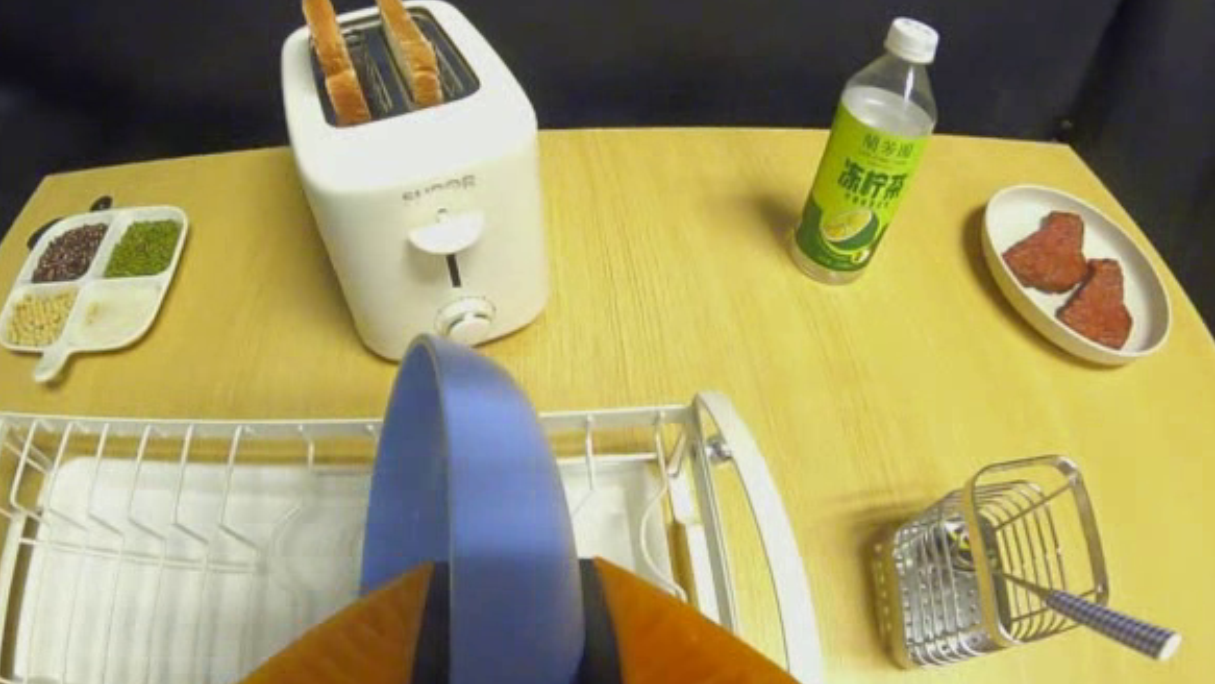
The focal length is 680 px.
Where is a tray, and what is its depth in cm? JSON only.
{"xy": [96, 278], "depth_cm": 44.7}
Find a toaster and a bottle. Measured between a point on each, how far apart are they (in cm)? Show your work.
Toaster: pixel (417, 190), depth ~ 30.8 cm
Bottle: pixel (868, 159), depth ~ 36.4 cm
Offset across the image ~ 25.8 cm
Depth offset = 36.4 - 30.8 = 5.6 cm
Total distance = sqrt(offset across the image**2 + depth offset**2) = sqrt(25.8**2 + 5.6**2) = 26.4 cm
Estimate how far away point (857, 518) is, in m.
0.328
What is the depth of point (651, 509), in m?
0.328
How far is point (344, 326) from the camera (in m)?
0.429
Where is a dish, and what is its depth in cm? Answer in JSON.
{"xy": [1076, 274], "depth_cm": 43.0}
